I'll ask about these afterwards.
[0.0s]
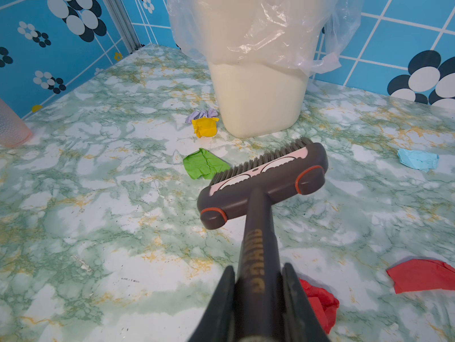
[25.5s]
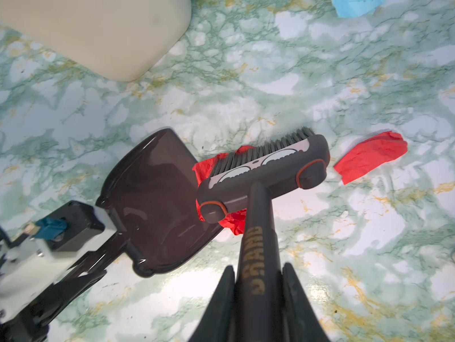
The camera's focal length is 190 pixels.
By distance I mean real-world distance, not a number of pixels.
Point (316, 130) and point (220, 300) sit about 24 centimeters from each other.
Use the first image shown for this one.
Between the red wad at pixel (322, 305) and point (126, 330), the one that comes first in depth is the red wad at pixel (322, 305).
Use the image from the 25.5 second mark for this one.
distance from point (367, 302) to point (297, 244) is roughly 11 centimeters
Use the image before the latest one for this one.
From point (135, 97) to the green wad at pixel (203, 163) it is 32 centimeters.
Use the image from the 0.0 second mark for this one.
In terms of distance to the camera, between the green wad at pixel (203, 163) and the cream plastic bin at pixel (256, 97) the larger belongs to the green wad.
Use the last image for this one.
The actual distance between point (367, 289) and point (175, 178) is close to 29 centimeters.
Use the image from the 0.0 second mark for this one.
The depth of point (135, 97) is 57 centimeters.
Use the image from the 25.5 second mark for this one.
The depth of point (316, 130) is 25 centimeters.
